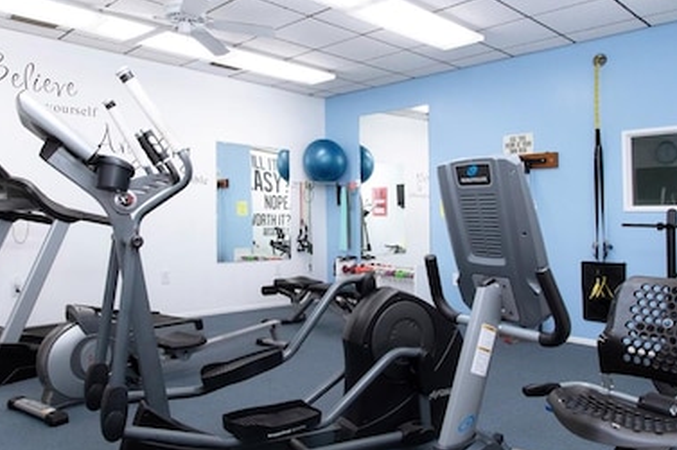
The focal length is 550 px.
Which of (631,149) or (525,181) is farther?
(631,149)

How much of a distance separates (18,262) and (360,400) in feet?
12.6

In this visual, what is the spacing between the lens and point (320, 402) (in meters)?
3.55

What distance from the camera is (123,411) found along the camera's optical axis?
2.22 m

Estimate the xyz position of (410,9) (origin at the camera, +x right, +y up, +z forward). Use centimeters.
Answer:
(58, 174, 442)

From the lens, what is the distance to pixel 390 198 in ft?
28.2

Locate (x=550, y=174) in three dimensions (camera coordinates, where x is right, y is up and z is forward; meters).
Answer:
(2.10, 0.50, 5.51)

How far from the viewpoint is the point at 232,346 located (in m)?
5.04

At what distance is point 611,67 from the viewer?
16.7 ft

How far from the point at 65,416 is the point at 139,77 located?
3798 millimetres

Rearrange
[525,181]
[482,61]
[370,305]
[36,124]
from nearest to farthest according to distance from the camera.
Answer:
[525,181] < [36,124] < [370,305] < [482,61]

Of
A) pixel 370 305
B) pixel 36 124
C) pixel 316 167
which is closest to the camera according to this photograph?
pixel 36 124

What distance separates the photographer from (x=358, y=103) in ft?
24.0

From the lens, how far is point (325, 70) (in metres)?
6.32

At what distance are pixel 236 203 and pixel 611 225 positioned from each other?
13.4 feet

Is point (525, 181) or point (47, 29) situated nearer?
point (525, 181)

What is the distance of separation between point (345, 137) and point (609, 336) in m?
5.82

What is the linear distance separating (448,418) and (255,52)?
16.1ft

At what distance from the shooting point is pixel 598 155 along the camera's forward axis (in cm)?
511

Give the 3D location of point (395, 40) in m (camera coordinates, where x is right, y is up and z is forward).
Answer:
(0.54, 1.75, 5.18)

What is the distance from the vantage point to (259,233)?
694cm

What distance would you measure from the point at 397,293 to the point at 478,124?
12.2 ft

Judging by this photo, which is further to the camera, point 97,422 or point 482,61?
point 482,61
